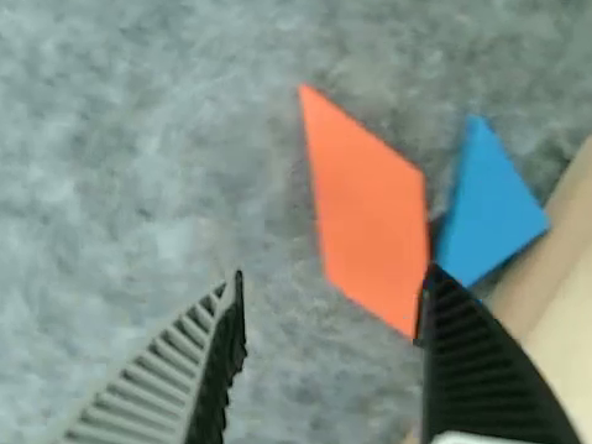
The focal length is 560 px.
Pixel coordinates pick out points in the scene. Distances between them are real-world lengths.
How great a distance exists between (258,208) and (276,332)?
0.035 m

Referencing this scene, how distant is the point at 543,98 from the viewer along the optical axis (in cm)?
13.8

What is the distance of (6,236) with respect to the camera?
0.460 feet

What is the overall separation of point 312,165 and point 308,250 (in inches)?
0.94

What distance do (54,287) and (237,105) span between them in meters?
0.066

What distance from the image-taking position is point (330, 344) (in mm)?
154

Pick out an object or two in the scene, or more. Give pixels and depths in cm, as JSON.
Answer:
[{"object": "blue triangle", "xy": [488, 205], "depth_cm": 13.5}, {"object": "orange parallelogram", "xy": [368, 212], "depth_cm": 13.5}]

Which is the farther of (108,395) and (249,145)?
(249,145)

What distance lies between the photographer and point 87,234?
14.1cm

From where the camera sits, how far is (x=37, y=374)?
152mm

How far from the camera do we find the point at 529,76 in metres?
0.136

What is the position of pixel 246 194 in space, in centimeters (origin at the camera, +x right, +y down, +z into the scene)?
(-1.2, -0.7, 14.0)

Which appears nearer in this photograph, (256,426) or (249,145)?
(249,145)

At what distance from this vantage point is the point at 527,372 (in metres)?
0.091

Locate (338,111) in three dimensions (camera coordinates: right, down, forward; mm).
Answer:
(10, -25, 129)

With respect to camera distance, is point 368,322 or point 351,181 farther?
point 368,322

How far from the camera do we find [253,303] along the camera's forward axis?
5.88 inches
